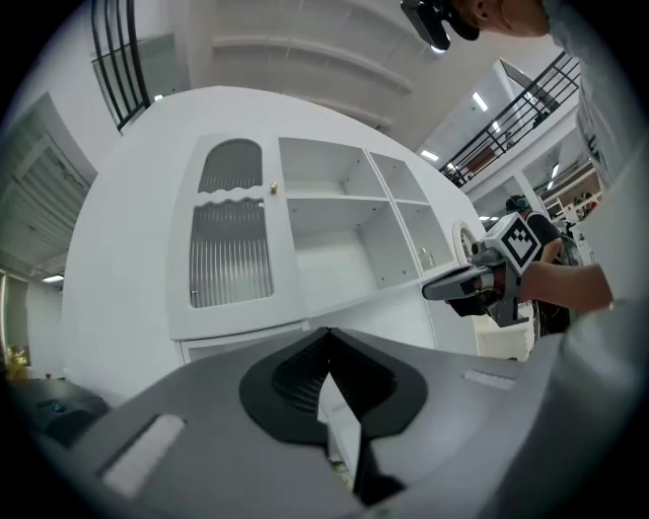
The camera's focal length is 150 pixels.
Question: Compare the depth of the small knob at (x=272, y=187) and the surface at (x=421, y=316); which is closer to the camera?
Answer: That would be the small knob at (x=272, y=187).

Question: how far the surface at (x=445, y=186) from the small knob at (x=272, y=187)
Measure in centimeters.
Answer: Looks like 201.1 cm.

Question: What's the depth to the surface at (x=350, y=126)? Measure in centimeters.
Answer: Roughly 111.3 cm.

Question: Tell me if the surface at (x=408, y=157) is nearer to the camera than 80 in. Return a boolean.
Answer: true

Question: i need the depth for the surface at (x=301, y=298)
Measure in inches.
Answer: Roughly 12.6 in from the viewpoint.

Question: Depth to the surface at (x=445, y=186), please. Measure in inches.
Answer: Depth: 57.1 in.

